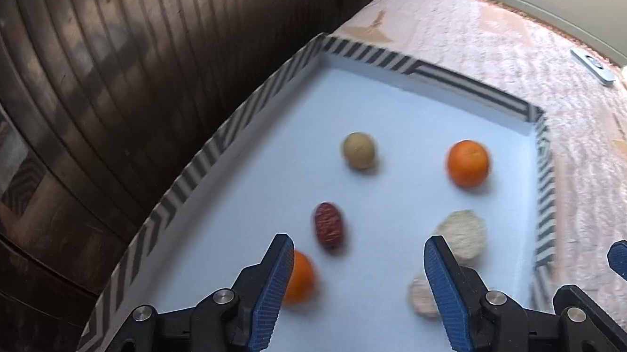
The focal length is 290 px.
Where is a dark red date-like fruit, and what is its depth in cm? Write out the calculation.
Location: (330, 225)
Opposite edges: (313, 230), (344, 225)
Apparent span = √((344 - 313)² + (230 - 225)²) = 31 px
Real span ≈ 1.9 cm
Depth = focal length × real span / apparent span = 290 × 1.9 / 31 = 17.8 cm
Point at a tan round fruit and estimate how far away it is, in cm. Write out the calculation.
Location: (359, 149)
Opposite edges: (359, 132), (359, 169)
Apparent span = 169 - 132 = 37 px
Real span ≈ 2.5 cm
Depth = focal length × real span / apparent span = 290 × 2.5 / 37 = 19.6 cm
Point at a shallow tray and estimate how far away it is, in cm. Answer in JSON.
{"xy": [249, 111], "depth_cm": 19.7}
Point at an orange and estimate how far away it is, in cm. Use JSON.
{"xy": [468, 164], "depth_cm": 18.7}
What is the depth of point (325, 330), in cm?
14.3
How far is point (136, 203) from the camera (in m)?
0.246
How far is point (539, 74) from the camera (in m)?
0.328
